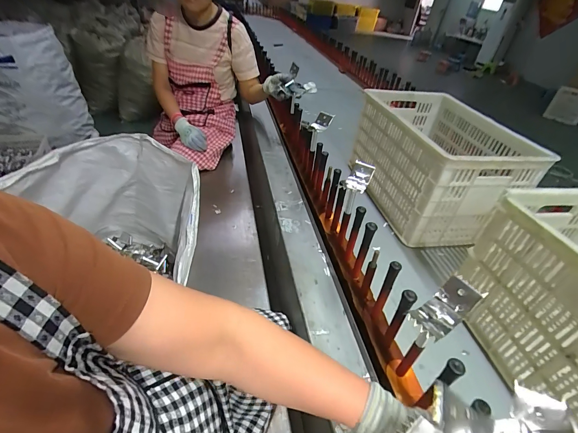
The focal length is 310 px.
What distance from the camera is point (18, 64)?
1.431 meters

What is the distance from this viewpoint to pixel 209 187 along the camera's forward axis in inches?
45.11

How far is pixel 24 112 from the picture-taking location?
157.4 cm

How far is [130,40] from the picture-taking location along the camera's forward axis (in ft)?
6.478

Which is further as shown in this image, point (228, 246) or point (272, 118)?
point (272, 118)

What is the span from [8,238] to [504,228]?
25.35 inches

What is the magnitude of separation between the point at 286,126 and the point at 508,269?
838 millimetres

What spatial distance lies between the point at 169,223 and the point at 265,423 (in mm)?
881

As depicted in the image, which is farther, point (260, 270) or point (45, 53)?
point (45, 53)

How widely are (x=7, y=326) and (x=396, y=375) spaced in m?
0.512

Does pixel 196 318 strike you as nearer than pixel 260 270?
Yes

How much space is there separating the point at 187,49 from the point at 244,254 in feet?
2.350

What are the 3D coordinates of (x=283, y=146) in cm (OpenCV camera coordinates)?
(-2.1, -26.5, 117.0)

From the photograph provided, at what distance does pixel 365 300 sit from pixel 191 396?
354mm

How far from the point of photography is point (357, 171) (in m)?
0.653

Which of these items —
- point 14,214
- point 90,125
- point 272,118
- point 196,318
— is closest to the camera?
point 14,214

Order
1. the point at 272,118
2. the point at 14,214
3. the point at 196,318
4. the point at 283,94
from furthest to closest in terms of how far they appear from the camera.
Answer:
the point at 272,118
the point at 283,94
the point at 196,318
the point at 14,214

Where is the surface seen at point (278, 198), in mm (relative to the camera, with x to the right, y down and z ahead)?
(-31, -51, 886)

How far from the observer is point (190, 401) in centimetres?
45.8

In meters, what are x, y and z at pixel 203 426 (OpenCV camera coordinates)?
(-0.128, 0.312, 0.460)

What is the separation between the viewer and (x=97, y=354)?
0.267m

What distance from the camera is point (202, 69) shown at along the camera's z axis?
42.52 inches

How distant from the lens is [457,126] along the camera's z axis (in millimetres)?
929
